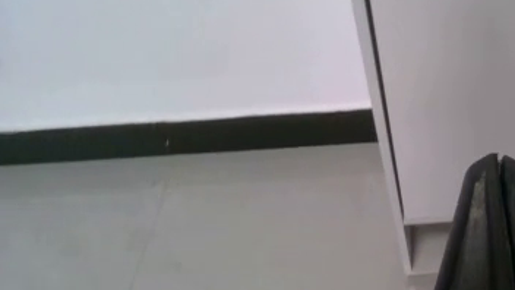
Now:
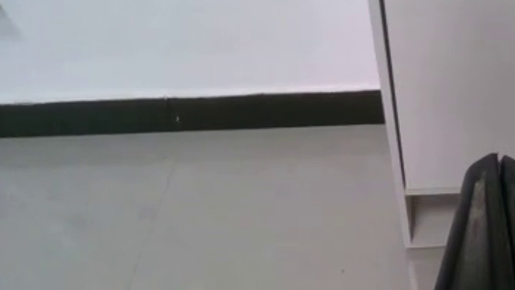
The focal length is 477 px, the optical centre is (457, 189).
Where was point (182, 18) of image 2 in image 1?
[167, 41]
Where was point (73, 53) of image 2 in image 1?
[56, 79]
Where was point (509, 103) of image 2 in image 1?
[510, 134]
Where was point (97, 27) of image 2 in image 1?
[79, 52]
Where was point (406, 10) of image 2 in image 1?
[395, 46]
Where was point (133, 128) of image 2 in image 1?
[122, 152]
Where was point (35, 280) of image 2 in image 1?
out of view
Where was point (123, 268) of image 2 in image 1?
out of view
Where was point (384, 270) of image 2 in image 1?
out of view
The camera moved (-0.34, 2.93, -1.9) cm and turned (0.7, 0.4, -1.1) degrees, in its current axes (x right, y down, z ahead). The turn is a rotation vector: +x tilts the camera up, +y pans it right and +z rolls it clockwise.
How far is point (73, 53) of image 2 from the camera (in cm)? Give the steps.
In image 1: (56, 79)
Lens distortion: small
Corrected for the turn = (56, 79) rotated by (-0.7, -0.4, 1.1) degrees = (54, 77)
Parallax in y = 77 - 53 = 24 px
Pixels from centre = 77 - 189 = -112 px
Depth = (focal length * move down - pixels from centre * move ahead) / parallax = (477 * 2.93 - (-112) * (-1.9)) / 24 = (1397.61 - 212.8) / 24 = 1184.81 / 24 = 49.4 cm
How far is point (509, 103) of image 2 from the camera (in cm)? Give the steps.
In image 1: (510, 134)
Lens distortion: small
Corrected for the turn = (510, 134) rotated by (-0.7, -0.4, 1.1) degrees = (508, 141)
Parallax in y = 141 - 103 = 38 px
Pixels from centre = 141 - 189 = -48 px
Depth = (focal length * move down - pixels from centre * move ahead) / parallax = (477 * 2.93 - (-48) * (-1.9)) / 38 = (1397.61 - 91.2) / 38 = 1306.41 / 38 = 34.4 cm
